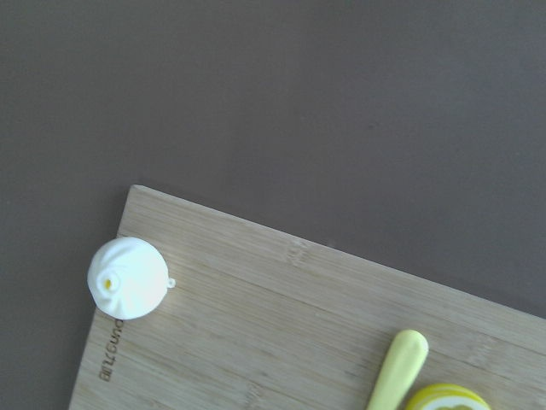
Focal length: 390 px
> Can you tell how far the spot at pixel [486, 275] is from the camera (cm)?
27.3cm
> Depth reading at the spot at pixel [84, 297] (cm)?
34.1cm
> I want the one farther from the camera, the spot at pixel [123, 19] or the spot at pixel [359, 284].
the spot at pixel [123, 19]
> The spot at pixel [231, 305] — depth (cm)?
29.6cm
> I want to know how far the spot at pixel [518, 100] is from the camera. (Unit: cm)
27.2cm
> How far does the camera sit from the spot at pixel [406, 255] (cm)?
28.5cm
